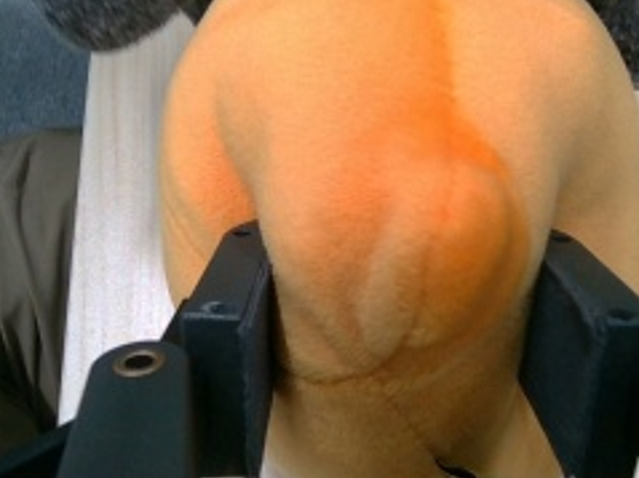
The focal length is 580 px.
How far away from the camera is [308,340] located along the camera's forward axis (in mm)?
81

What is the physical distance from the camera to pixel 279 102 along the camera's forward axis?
0.08 metres

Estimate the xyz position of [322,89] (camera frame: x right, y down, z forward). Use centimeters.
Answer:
(0.0, -2.0, 7.8)

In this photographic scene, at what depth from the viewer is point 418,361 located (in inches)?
3.19

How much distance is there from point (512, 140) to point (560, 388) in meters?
0.03

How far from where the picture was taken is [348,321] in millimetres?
78

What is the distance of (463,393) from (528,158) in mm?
35

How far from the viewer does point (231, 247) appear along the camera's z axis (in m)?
0.09

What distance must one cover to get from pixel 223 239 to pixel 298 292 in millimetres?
19

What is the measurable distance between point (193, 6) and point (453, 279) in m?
0.10

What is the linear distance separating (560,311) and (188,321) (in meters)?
0.05

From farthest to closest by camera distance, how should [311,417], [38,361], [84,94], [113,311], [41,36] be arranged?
[41,36]
[84,94]
[38,361]
[113,311]
[311,417]

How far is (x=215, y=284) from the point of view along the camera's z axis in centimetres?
7.8

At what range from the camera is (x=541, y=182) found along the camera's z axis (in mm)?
80

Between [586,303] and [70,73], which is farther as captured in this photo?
[70,73]

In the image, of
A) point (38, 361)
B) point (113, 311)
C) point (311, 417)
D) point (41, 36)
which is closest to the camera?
point (311, 417)

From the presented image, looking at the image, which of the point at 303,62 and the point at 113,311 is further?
the point at 113,311

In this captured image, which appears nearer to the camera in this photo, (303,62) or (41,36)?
(303,62)

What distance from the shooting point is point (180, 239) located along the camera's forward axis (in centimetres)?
10.6

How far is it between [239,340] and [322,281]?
0.01 m

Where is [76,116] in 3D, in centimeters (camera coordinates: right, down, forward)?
(-47.6, -24.2, 114.4)

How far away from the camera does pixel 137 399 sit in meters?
0.06

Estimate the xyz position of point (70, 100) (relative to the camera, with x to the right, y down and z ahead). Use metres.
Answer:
(-0.496, -0.278, 1.164)
